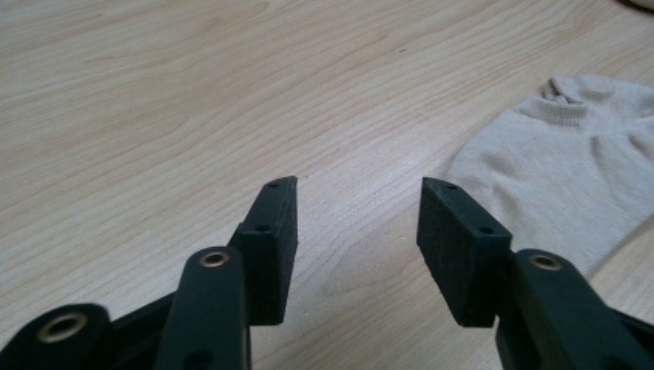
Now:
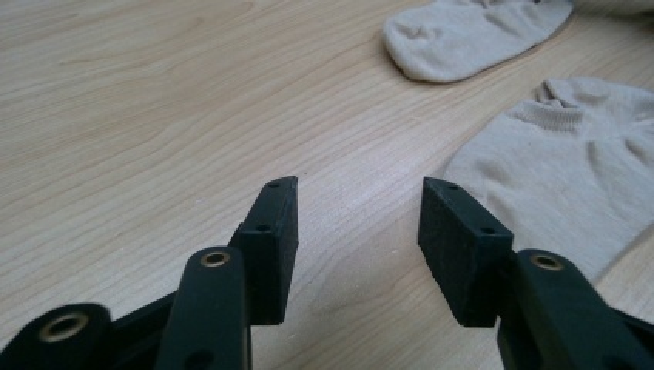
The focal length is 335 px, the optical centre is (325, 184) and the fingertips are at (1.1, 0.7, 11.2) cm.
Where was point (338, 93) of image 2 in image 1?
[350, 89]
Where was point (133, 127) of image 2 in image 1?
[156, 120]
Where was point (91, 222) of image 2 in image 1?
[119, 207]
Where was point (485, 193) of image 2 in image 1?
[490, 184]
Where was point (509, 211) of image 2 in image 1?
[514, 201]
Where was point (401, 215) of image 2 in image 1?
[410, 204]
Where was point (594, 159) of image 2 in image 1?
[598, 153]
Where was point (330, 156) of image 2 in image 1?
[342, 148]
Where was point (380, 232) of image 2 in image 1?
[389, 219]
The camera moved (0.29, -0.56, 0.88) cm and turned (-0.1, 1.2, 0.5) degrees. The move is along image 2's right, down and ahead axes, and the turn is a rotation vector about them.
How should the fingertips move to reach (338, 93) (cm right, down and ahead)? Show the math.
In image 1: (350, 89)
Lens distortion: small
With the camera's turn undone = (350, 89) rotated by (0.1, -1.2, -0.5) degrees = (342, 88)
Parallax in y = 88 − 93 = -5 px, too small to triangulate
Depth ≈ 20.5 cm
Right of the camera = (x − centre x) × depth ÷ focal length = (338 − 325) × 20.5 ÷ 335 = 0.8 cm
Down from the camera = (y − centre y) × depth ÷ focal length = (93 − 184) × 20.5 ÷ 335 = -5.6 cm
From the fingertips = (right, down, depth) − fingertips = (0.8, -5.6, 20.5) − (1.1, 0.7, 11.2) = (-0.3, -6.3, 9.3) cm
Would closing now pinch that exact spot? no
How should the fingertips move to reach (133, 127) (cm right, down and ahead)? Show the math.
In image 1: (156, 120)
Lens distortion: small
With the camera's turn undone = (156, 120) rotated by (0.1, -1.2, -0.5) degrees = (146, 120)
Parallax in x = 146 − 133 = 13 px
Pixels from centre = 146 − 325 = -179 px
Depth = (focal length × move right − pixels from centre × move ahead) ÷ parallax = (335 × 0.29 − (-179) × 0.88) ÷ 13 = (97.15 − (-157.52)) ÷ 13 = 254.67 ÷ 13 = 19.6 cm
Right of the camera = (x − centre x) × depth ÷ focal length = (133 − 325) × 19.6 ÷ 335 = -11.2 cm
Down from the camera = (y − centre y) × depth ÷ focal length = (127 − 184) × 19.6 ÷ 335 = -3.3 cm
From the fingertips = (right, down, depth) − fingertips = (-11.2, -3.3, 19.6) − (1.1, 0.7, 11.2) = (-12.3, -4.0, 8.4) cm
Would closing now pinch that exact spot? no
